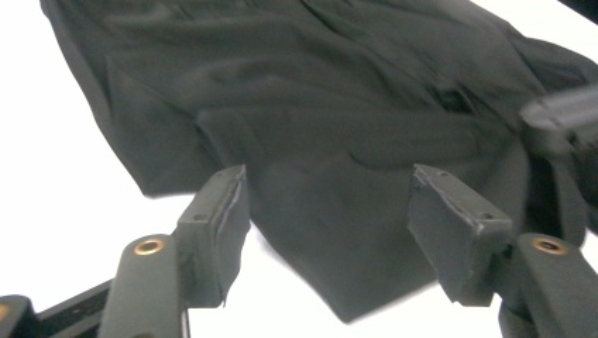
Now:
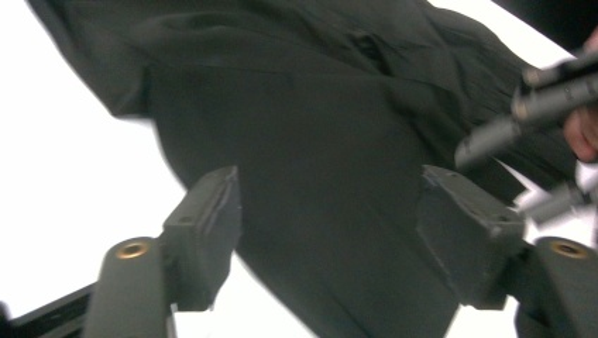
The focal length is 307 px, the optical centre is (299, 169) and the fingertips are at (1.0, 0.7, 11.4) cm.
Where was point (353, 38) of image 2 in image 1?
[432, 89]
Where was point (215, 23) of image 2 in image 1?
[270, 72]
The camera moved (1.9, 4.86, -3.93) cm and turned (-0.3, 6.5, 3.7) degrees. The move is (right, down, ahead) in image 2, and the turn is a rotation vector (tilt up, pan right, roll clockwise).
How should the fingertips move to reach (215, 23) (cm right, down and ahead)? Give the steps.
Match in image 1: (270, 72)
Lens distortion: small
With the camera's turn undone = (270, 72) rotated by (0.3, -6.5, -3.7) degrees = (228, 72)
Shift in y = 72 - 23 = 49 px
Pixels from centre = 72 - 169 = -97 px
Depth = (focal length * move down - pixels from centre * move ahead) / shift = (307 * 4.86 - (-97) * (-3.93)) / 49 = (1492.02 - 381.21) / 49 = 1110.81 / 49 = 22.7 cm
Right of the camera = (x - centre x) * depth / focal length = (215 - 299) * 22.7 / 307 = -6.2 cm
Down from the camera = (y - centre y) * depth / focal length = (23 - 169) * 22.7 / 307 = -10.8 cm
From the fingertips = (right, down, depth) - fingertips = (-6.2, -10.8, 22.7) - (1.0, 0.7, 11.4) = (-7.2, -11.5, 11.3) cm
Between the fingers? no
